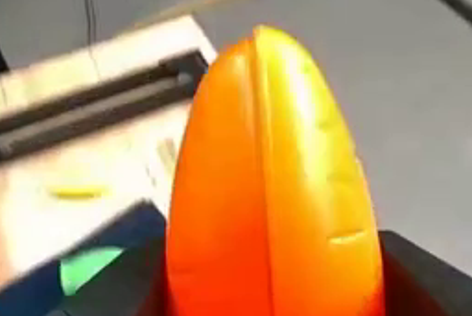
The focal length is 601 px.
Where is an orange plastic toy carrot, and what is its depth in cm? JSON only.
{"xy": [275, 252], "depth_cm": 8.1}
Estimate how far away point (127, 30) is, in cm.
245.0
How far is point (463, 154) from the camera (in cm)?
181.2
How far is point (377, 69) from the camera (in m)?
2.123
